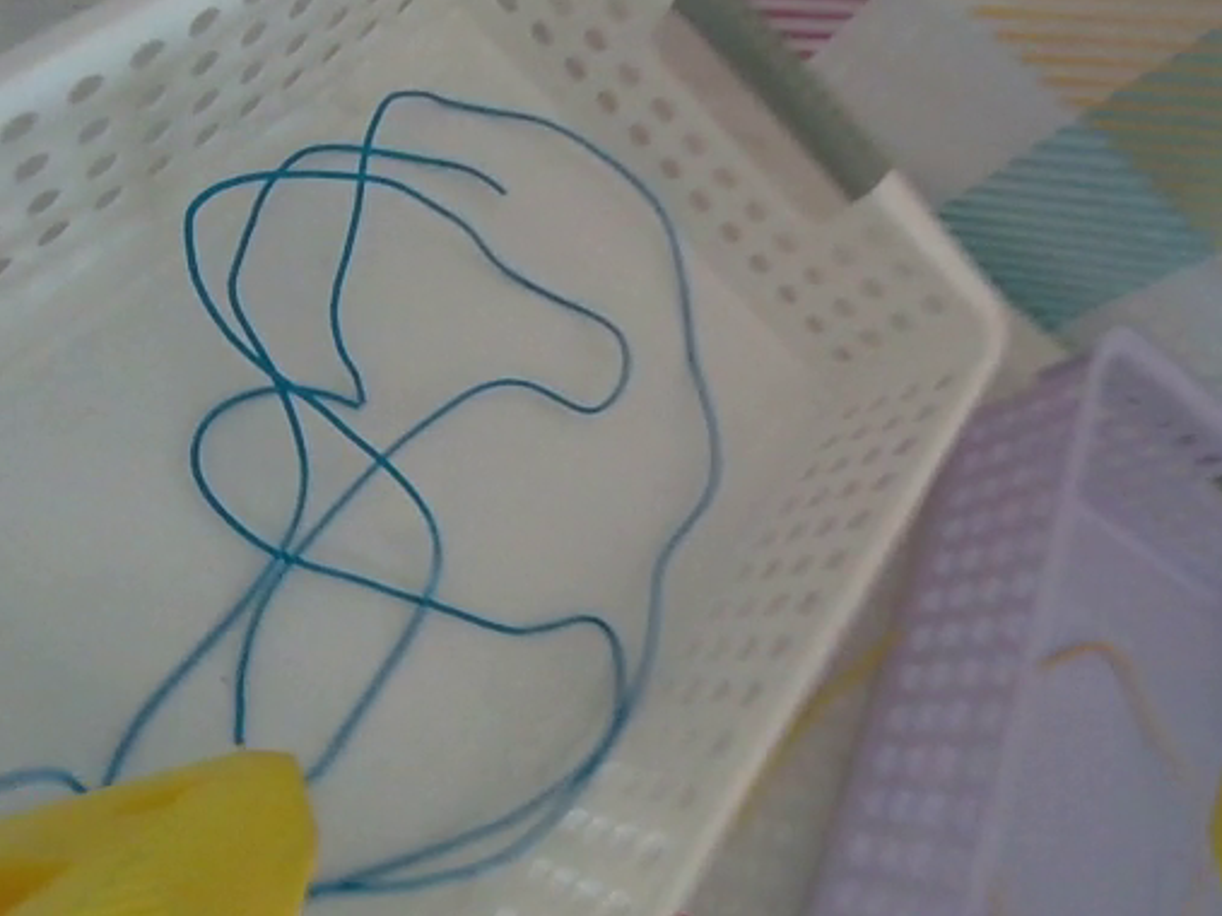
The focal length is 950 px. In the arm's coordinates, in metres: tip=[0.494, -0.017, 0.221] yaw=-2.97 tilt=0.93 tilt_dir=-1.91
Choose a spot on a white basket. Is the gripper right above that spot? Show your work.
White basket: at (815, 343)
Spot straight below the gripper: (354, 770)
Error right in the image ≈ 0.136 m
Error up in the image ≈ 0.146 m
Image right, in the arm's axes = (cos(yaw), sin(yaw)) = (cos(-2.97), sin(-2.97)) = (-0.985, -0.171)
Image up, in the arm's axes = (-sin(yaw), cos(yaw)) = (0.171, -0.985)
Move = error right * image right + error up * image up = 0.136 * (-0.985, -0.171) + 0.146 * (0.171, -0.985) = (-0.109, -0.167) m
Target = tip + move = (0.494, -0.017) + (-0.109, -0.167) = (0.385, -0.184) m
Distance to move = sqrt((-0.109)^2 + (-0.167)^2) = 0.199 m
Lined up (within 0.02 m)? 0.199 >= 0.02, so no
